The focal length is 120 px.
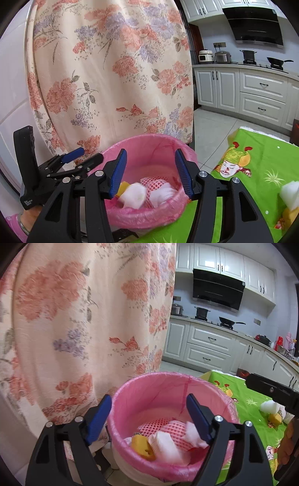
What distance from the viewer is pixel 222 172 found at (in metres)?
0.225

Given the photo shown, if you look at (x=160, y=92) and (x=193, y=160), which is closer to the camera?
(x=193, y=160)

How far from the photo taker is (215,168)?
0.249 metres

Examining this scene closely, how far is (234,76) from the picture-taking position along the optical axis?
44.55 inches

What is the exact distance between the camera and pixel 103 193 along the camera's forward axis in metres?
0.063

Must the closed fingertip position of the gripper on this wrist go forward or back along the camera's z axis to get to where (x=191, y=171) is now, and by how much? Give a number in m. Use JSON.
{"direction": "back", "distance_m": 0.044}

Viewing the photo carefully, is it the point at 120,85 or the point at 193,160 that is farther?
the point at 120,85

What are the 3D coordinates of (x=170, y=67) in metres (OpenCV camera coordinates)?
(0.086, -0.239, 0.449)

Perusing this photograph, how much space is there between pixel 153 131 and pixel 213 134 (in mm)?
1145

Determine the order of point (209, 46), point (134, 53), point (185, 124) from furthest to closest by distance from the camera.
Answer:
point (209, 46), point (185, 124), point (134, 53)

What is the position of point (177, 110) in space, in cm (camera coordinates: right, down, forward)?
(13.1, -6.5, 53.8)

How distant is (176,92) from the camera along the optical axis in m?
0.505

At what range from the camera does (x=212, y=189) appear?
0.061 metres

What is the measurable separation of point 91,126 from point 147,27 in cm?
42.0

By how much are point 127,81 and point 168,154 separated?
0.843ft

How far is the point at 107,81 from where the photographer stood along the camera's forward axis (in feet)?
1.123

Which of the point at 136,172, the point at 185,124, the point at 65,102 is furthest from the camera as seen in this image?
the point at 185,124

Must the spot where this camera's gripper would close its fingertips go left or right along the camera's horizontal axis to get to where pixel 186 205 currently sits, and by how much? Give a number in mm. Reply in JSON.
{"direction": "right", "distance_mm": 73}

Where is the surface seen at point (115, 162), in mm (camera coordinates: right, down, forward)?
(-31, 35, 98)

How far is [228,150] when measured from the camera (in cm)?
27.7

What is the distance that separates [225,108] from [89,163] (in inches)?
72.58

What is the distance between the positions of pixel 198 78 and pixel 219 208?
1.867 meters

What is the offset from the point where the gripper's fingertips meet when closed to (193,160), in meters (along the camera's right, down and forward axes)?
(0.082, 0.033, 0.071)

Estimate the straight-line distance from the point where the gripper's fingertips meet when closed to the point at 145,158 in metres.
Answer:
0.245

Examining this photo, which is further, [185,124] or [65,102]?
[185,124]

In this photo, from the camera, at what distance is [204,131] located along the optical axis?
54.66 inches

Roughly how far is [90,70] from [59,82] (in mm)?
106
